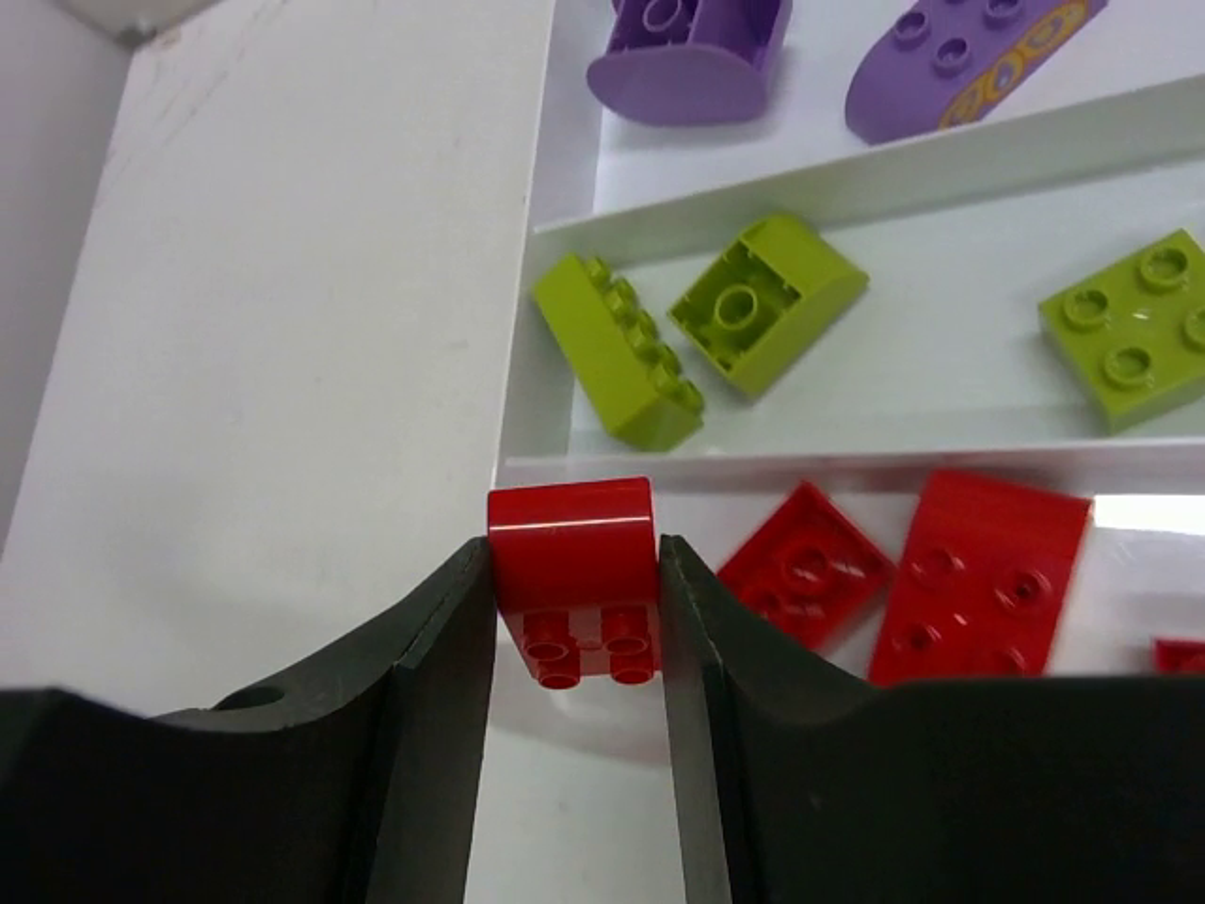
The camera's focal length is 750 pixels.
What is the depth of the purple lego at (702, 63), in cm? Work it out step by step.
Real size ~ 5.7 cm
Endpoints: (592, 63), (774, 63)
Apparent size = 774 - 592 = 182 px
Distance = focal length * real size / apparent size = 750 * 5.7 / 182 = 23.5 cm
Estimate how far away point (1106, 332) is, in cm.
16.2
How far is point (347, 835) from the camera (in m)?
0.062
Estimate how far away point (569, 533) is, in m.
0.138
